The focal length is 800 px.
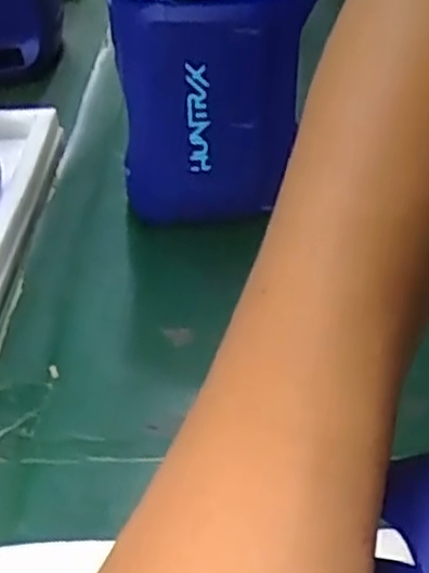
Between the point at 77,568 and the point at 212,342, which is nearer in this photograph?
the point at 77,568

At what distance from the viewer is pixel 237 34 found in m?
0.656

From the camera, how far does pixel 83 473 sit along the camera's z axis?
0.551m

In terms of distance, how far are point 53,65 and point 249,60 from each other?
54.6cm

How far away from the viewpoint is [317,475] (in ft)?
0.510

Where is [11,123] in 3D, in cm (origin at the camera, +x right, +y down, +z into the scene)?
(-22.3, -17.8, 88.6)

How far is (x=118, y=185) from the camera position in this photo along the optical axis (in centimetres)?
82.1

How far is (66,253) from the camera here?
750mm

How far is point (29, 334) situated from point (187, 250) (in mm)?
175

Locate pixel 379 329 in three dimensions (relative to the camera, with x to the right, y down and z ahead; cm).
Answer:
(3.6, 0.9, 17.3)

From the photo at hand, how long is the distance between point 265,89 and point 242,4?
7.6cm

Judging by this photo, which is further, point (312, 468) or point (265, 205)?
point (265, 205)

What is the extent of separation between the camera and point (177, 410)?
23.37 inches

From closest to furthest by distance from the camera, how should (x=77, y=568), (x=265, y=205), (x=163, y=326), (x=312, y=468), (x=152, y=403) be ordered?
(x=312, y=468), (x=77, y=568), (x=152, y=403), (x=163, y=326), (x=265, y=205)

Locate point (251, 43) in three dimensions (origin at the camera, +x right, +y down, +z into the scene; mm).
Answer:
(30, -197, 664)

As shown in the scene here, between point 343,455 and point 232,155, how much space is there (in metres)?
0.587

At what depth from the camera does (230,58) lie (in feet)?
2.200

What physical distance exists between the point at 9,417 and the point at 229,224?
0.283m

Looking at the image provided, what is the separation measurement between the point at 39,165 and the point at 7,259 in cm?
14.5

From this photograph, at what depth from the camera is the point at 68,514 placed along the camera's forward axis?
49.9cm

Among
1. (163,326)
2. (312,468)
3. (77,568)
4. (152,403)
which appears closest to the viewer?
(312,468)

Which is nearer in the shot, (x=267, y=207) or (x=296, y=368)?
(x=296, y=368)

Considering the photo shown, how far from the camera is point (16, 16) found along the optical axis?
3.366 feet
